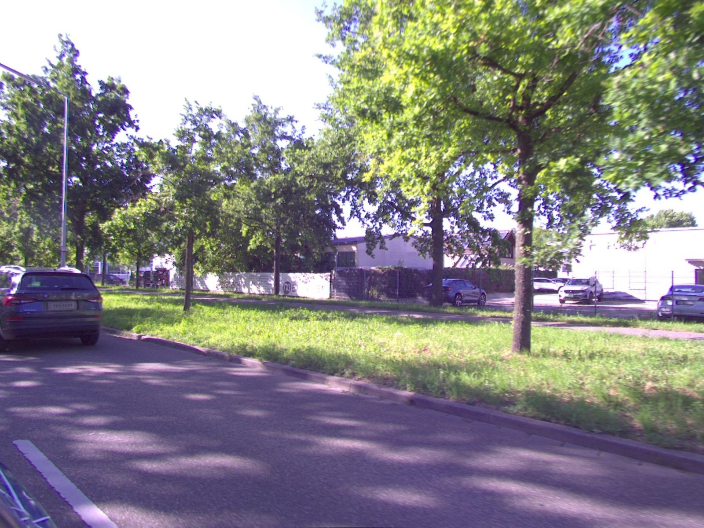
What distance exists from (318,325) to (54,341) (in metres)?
5.69

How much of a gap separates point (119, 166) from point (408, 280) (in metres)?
19.6

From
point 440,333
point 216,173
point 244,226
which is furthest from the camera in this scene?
point 244,226

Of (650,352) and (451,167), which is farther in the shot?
(451,167)

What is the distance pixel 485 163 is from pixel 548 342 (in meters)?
3.73

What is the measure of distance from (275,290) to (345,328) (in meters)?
22.1

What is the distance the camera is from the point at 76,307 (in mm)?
7422

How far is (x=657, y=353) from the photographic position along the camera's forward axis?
693cm

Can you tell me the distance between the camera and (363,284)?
95.4 feet

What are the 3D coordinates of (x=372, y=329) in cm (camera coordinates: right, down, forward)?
(49, 155, 1072)

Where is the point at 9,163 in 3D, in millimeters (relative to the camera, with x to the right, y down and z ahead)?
(-15163, -4345, 19515)

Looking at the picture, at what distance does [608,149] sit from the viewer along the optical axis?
15.7ft

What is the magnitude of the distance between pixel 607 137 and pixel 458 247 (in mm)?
15604

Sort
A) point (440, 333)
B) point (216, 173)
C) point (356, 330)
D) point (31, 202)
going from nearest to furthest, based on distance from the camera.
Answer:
point (440, 333) < point (356, 330) < point (216, 173) < point (31, 202)

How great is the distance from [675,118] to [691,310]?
49.6 ft

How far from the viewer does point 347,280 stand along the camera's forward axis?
2943 centimetres

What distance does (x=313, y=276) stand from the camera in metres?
29.4

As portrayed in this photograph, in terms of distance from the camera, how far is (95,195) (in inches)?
865

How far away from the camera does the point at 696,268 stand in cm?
2680

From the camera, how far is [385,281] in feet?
100

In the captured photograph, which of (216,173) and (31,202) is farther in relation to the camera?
(31,202)

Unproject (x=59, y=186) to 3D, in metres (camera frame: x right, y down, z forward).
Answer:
(-13.98, -3.58, 21.04)
